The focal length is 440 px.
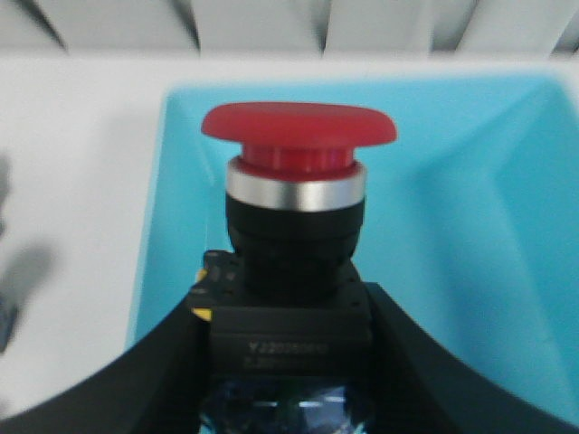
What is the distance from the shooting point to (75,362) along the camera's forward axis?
29.0 cm

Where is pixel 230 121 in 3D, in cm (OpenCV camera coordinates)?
(-1.0, -1.6, 8.3)

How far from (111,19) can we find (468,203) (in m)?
0.335

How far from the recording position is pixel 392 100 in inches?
11.19

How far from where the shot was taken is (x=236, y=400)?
0.087 meters

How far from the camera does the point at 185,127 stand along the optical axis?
11.10 inches

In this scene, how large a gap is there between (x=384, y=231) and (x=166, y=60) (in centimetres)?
26.1

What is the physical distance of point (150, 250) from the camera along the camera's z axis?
0.702 ft

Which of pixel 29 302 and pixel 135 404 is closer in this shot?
pixel 135 404

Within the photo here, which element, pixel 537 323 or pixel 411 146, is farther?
pixel 411 146

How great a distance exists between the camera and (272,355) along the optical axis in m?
0.085

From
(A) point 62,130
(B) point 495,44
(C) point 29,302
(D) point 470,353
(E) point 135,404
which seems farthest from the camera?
(B) point 495,44

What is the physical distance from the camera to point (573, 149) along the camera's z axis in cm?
25.5

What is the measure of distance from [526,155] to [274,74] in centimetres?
22.6

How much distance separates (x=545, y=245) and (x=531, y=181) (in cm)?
4.2

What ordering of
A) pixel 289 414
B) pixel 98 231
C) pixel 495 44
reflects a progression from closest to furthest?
pixel 289 414, pixel 98 231, pixel 495 44

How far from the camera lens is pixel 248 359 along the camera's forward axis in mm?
85

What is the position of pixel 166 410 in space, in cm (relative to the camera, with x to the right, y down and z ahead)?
(-1.8, 3.0, 6.5)

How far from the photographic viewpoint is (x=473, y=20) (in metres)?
0.390

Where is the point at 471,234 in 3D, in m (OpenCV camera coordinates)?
(0.133, 0.020, 0.321)

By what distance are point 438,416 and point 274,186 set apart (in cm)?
4.4

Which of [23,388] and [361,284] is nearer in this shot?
[361,284]

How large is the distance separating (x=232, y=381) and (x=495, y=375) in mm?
243
